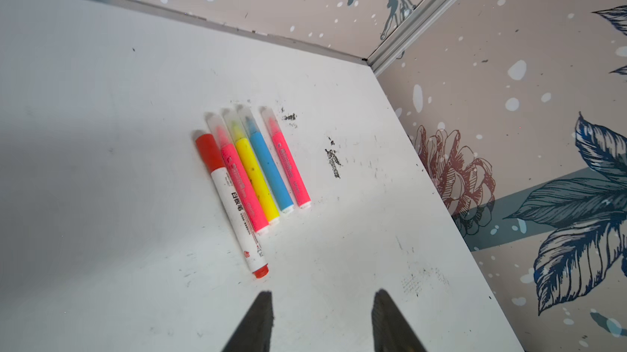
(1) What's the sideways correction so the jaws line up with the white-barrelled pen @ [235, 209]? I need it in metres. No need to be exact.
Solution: left: 0.08 m
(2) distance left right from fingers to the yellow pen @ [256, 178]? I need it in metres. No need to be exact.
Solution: left: 0.07 m
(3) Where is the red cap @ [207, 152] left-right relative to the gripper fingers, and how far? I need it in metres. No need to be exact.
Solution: left: 0.11 m
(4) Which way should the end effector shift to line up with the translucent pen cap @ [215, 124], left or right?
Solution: left
